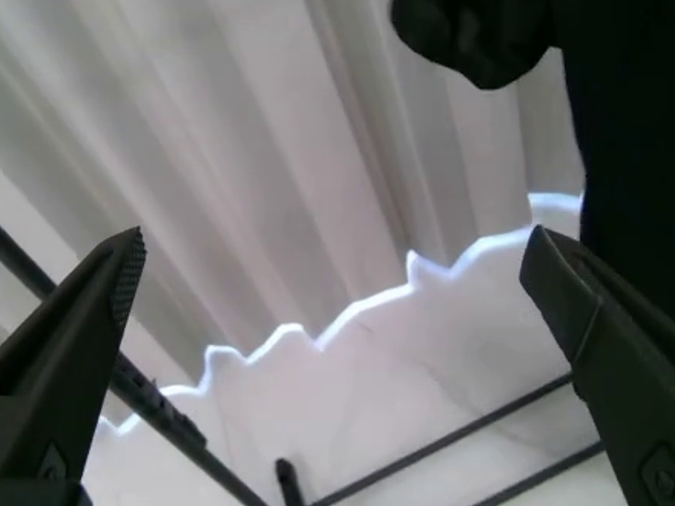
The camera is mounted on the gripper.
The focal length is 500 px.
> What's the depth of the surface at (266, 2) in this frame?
Looks like 86.6 cm.
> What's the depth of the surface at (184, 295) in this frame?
Looks like 118.9 cm.
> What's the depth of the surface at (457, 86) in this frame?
Looks like 109.8 cm.
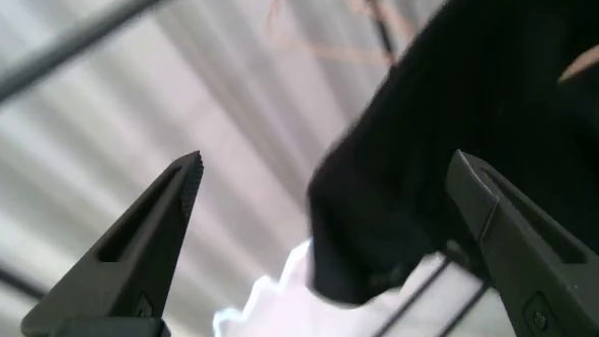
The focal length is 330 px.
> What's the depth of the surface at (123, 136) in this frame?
Looks like 90.0 cm.
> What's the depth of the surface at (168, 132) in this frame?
Looks like 96.2 cm.
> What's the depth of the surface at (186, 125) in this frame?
Looks like 98.5 cm.
